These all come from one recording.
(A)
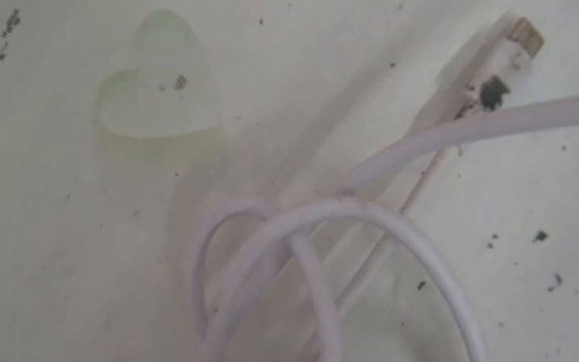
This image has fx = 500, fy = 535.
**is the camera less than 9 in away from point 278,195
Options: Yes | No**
Yes

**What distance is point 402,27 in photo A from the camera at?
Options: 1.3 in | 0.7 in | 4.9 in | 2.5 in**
4.9 in

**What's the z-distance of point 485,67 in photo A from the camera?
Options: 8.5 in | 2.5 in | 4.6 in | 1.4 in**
4.6 in

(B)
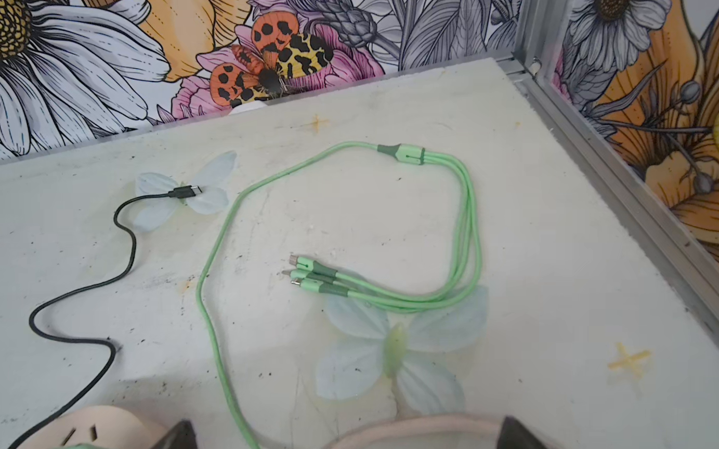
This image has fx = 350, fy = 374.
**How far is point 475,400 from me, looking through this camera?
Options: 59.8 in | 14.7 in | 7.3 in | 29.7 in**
7.3 in

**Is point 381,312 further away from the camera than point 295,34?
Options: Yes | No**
No

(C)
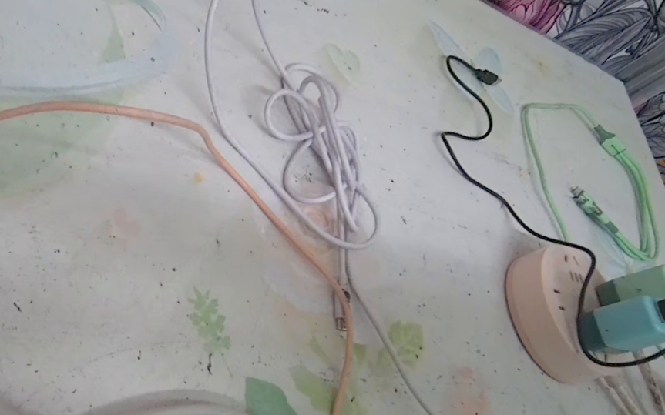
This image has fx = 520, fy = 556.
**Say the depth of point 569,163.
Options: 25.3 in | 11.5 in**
25.3 in

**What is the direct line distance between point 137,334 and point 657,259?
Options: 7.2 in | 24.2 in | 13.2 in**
24.2 in

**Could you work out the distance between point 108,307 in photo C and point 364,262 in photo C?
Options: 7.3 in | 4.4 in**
7.3 in

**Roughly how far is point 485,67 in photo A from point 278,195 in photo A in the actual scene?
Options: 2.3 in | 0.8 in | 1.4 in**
2.3 in

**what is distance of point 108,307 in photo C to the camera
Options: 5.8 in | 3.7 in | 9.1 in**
9.1 in

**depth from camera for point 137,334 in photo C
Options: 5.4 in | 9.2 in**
9.2 in

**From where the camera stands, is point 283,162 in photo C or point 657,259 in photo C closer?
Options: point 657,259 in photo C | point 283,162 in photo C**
point 283,162 in photo C

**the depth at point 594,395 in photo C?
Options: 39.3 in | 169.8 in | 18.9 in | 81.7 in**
18.9 in

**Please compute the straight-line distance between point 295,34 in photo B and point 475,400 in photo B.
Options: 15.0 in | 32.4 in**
15.0 in

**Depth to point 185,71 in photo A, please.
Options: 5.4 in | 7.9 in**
5.4 in

